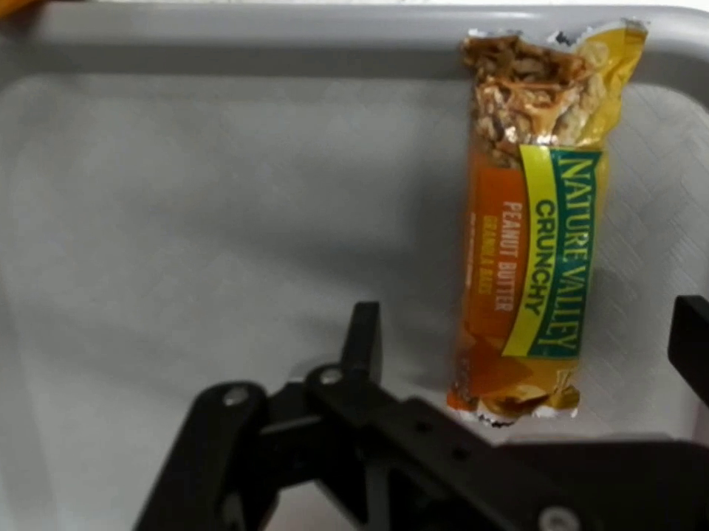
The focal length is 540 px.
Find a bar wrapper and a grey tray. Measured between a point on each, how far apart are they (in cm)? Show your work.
Bar wrapper: at (549, 82), depth ≈ 14.7 cm
Grey tray: at (208, 150), depth ≈ 18.7 cm
Gap across the image ≈ 11.0 cm
Depth gap = 18.7 - 14.7 = 4.0 cm
Distance = √(gap across the image² + depth gap²) = √(11.0² + 4.0²) = 11.7 cm
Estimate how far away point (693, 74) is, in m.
0.157
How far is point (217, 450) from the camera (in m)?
0.091
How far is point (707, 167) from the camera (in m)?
0.172
